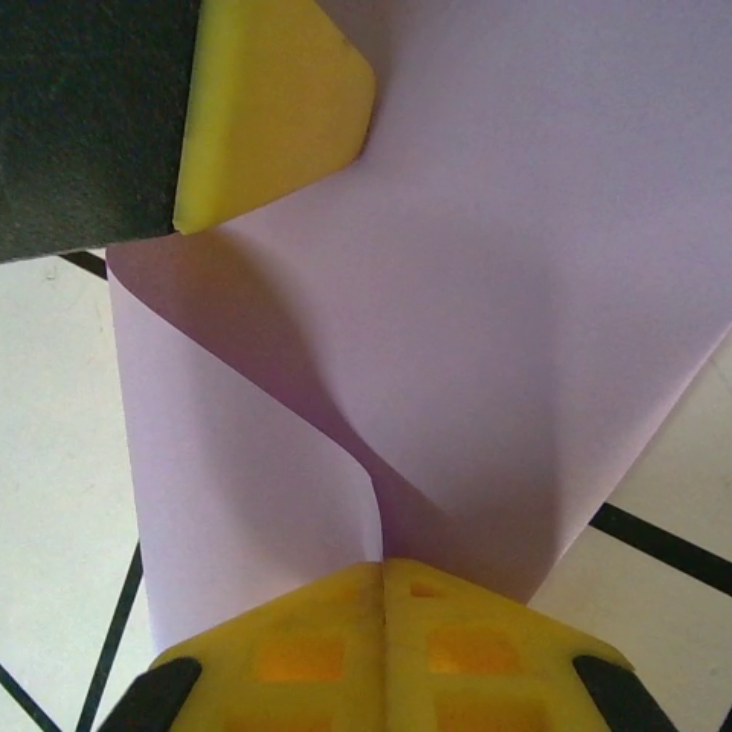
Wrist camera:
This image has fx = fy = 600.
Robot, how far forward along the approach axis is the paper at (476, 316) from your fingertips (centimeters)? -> about 2 centimeters
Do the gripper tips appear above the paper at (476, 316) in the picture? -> no
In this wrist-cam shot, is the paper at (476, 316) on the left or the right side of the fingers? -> right
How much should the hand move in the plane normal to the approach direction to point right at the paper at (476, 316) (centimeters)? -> right: 1 centimeter and up: 4 centimeters
